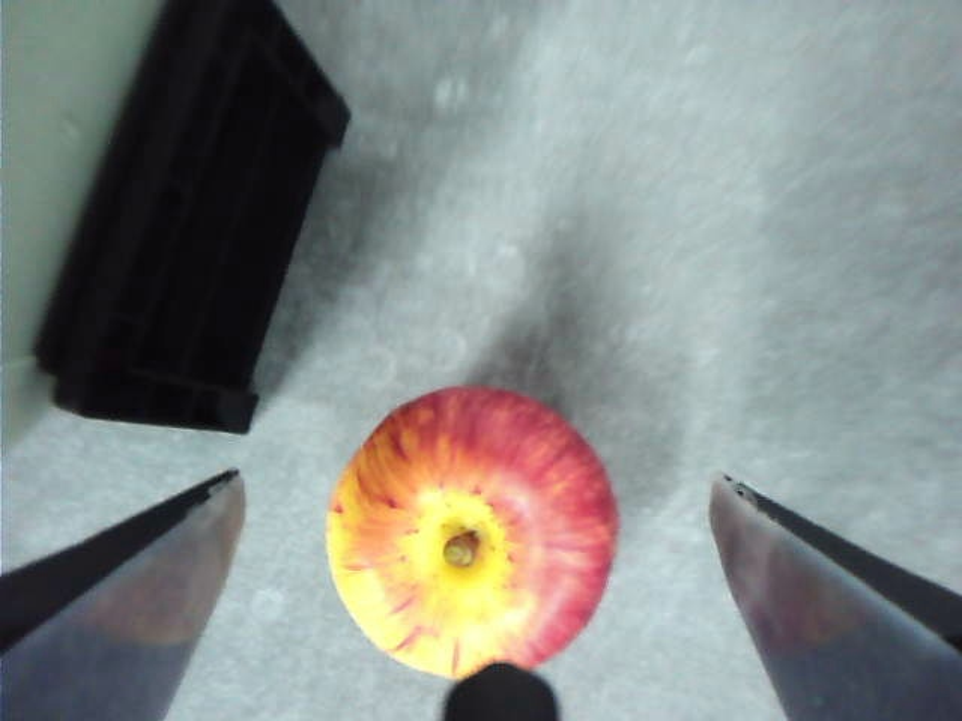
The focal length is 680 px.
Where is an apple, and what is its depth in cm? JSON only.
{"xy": [472, 514], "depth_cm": 15.2}
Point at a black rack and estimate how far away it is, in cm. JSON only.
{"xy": [232, 120], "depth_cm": 18.4}
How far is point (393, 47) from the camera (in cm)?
24.7
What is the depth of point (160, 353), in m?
0.180
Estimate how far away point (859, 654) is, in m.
0.093
